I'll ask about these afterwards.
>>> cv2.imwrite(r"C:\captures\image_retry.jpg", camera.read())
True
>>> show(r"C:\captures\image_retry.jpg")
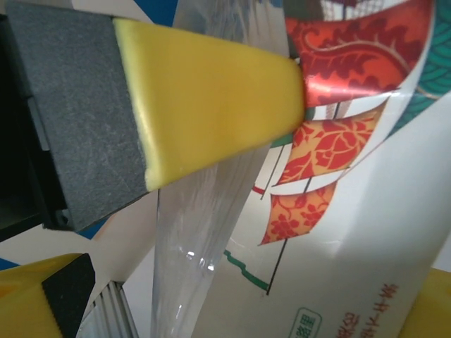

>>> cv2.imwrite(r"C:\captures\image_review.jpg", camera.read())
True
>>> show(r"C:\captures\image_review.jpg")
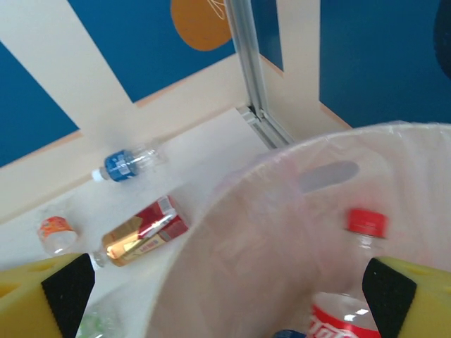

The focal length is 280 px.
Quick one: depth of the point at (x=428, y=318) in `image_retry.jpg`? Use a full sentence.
The distance from the camera to the point at (x=428, y=318) in `image_retry.jpg` comes out to 6.6 cm.
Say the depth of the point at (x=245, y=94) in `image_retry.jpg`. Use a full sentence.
The point at (x=245, y=94) in `image_retry.jpg` sits 6.1 cm from the camera.
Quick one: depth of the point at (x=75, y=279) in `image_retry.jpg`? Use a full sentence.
The point at (x=75, y=279) in `image_retry.jpg` appears at a camera distance of 8.4 cm.
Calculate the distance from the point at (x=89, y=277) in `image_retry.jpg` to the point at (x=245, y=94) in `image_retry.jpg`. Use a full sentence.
The vector from the point at (x=89, y=277) in `image_retry.jpg` to the point at (x=245, y=94) in `image_retry.jpg` has a length of 8.1 cm.
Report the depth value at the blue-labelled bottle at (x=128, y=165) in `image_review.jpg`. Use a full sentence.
The camera sees the blue-labelled bottle at (x=128, y=165) in `image_review.jpg` at a depth of 59.5 cm.
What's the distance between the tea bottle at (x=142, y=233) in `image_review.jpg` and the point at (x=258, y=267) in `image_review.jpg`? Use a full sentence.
The tea bottle at (x=142, y=233) in `image_review.jpg` and the point at (x=258, y=267) in `image_review.jpg` sit about 28.1 cm from each other.
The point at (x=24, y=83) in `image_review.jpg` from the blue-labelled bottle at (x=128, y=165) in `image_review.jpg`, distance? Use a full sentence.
The 3D distance between the point at (x=24, y=83) in `image_review.jpg` and the blue-labelled bottle at (x=128, y=165) in `image_review.jpg` comes to 23.4 cm.
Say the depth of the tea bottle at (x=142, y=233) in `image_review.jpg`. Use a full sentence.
The tea bottle at (x=142, y=233) in `image_review.jpg` lies at roughly 45.8 cm from the camera.
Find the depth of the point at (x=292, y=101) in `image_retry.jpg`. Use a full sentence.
In camera coordinates, the point at (x=292, y=101) in `image_retry.jpg` has a depth of 6.7 cm.
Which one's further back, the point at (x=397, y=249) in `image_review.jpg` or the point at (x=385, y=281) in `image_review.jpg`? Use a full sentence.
For the point at (x=397, y=249) in `image_review.jpg` versus the point at (x=385, y=281) in `image_review.jpg`, the deeper object is the point at (x=397, y=249) in `image_review.jpg`.
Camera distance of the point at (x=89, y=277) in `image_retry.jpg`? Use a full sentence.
The depth of the point at (x=89, y=277) in `image_retry.jpg` is 9.4 cm.
